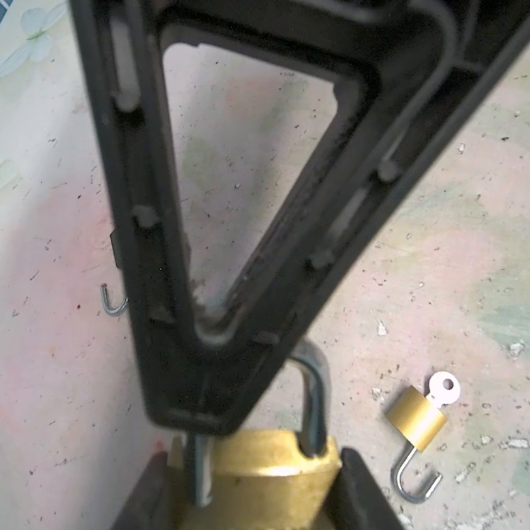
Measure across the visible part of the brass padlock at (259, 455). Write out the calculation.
True size ~ 3.4 cm
Edge pixels: (169, 460), (338, 451)
Size in pixels = sqrt((338 - 169)**2 + (460 - 451)**2) = 169 px
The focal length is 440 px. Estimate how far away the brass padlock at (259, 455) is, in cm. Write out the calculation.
Distance = focal length * true size / size in pixels = 440 * 3.4 / 169 = 8.9 cm
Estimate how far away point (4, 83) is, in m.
0.50
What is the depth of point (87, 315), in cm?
32.0
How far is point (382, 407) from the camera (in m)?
0.22
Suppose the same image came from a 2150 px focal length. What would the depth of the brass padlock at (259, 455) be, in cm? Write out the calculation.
Distance = focal length * true size / size in pixels = 2150 * 3.4 / 169 = 43.3 cm
